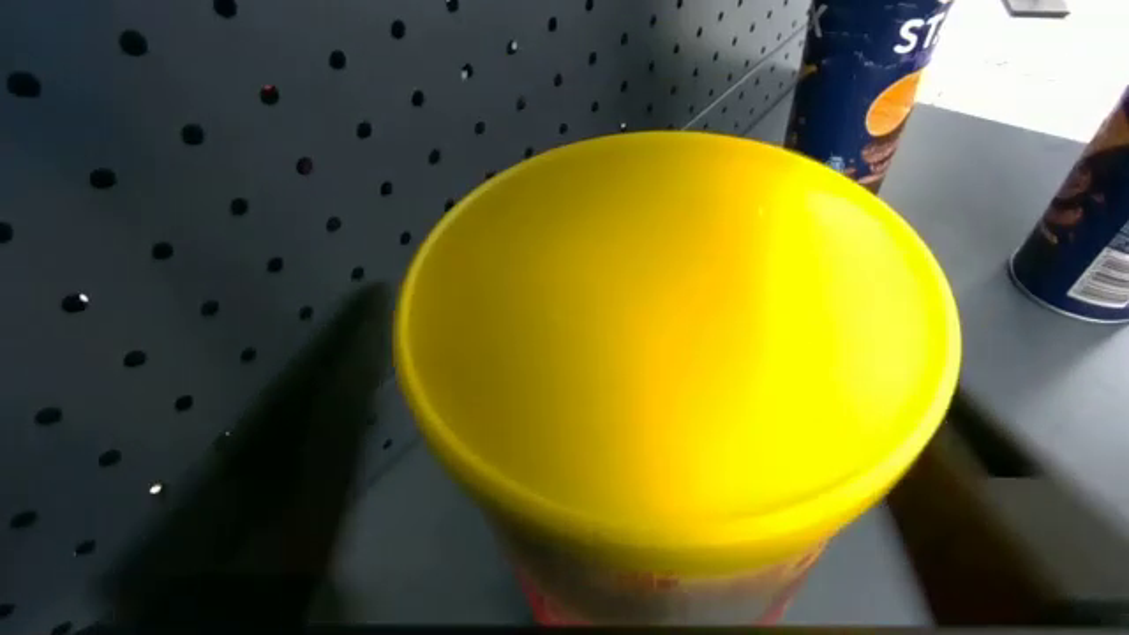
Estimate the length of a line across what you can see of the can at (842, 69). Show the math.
True size ≈ 6.3 cm
Opposite edges: (803, 54), (913, 97)
Size in pixels = sqrt((913 - 803)^2 + (97 - 54)^2) = 118 px
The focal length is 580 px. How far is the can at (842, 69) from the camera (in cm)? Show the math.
Distance = focal length * true size / size in pixels = 580 * 6.3 / 118 = 31.0 cm
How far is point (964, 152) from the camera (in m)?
0.436
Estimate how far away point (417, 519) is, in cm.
28.2
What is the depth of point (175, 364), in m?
0.202
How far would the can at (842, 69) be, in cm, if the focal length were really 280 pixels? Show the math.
Distance = focal length * true size / size in pixels = 280 * 6.3 / 118 = 14.9 cm
